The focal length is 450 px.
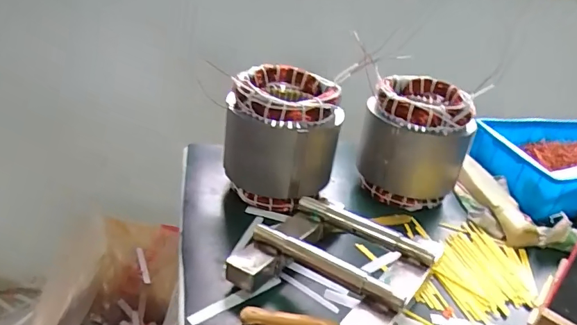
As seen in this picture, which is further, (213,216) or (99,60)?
(99,60)

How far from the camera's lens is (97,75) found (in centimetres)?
150.1

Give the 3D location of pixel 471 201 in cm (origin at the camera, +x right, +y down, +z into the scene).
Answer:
(28.8, 6.2, 69.9)

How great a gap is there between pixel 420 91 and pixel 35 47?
1383mm

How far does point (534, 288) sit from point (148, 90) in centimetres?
122.6

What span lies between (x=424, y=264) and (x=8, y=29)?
1615 millimetres

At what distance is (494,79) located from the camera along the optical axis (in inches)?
64.42

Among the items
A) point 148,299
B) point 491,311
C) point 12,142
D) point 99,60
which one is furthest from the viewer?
point 12,142

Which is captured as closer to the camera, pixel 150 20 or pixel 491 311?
pixel 491 311

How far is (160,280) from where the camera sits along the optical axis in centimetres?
105.4

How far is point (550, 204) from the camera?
658 millimetres

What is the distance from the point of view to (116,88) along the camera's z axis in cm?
148.8

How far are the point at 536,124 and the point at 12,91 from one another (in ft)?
5.531

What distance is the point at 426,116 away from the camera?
59.7 centimetres

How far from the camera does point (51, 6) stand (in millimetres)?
1446

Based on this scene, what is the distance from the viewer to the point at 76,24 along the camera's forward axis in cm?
142.7

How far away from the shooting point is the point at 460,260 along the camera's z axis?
0.578 m

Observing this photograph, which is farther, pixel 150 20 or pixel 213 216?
pixel 150 20

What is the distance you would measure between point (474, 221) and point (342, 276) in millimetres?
297

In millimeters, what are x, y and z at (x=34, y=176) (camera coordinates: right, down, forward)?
(-988, 54, 1797)

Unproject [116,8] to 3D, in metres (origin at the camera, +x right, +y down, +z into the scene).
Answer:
(-0.484, -0.435, 1.298)

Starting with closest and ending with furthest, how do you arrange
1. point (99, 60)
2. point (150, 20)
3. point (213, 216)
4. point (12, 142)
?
1. point (213, 216)
2. point (150, 20)
3. point (99, 60)
4. point (12, 142)

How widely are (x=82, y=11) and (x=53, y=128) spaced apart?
514mm
